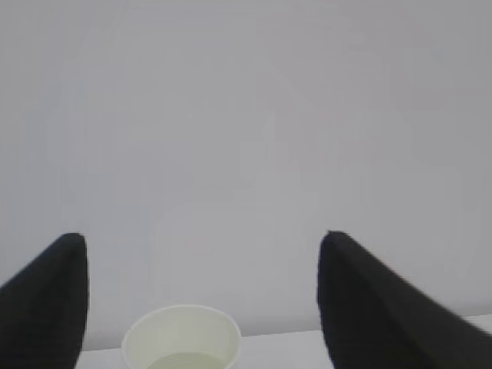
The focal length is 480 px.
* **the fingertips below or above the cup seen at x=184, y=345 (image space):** above
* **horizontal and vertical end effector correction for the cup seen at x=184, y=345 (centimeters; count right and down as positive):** -1.1, 22.1
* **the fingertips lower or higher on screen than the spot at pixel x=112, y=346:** higher
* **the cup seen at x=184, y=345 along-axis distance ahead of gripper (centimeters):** 20.4
